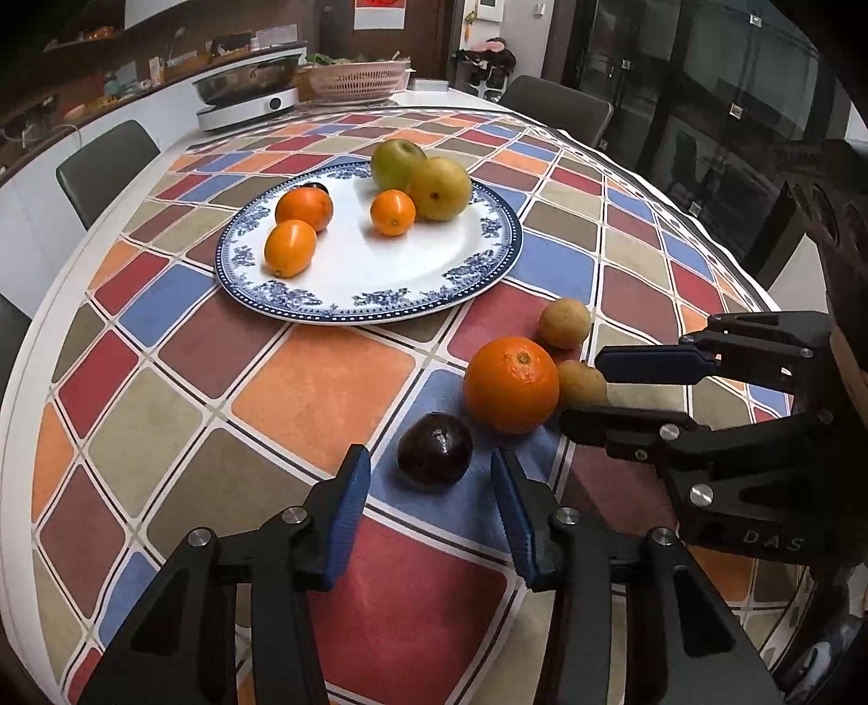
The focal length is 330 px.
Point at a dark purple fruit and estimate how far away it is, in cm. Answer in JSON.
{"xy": [435, 449], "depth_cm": 11.0}
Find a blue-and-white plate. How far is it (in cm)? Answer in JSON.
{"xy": [363, 275], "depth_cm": 18.7}
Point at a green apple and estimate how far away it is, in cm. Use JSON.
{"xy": [396, 158], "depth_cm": 22.1}
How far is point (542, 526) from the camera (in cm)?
7.3
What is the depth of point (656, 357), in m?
0.121
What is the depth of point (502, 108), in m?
0.643
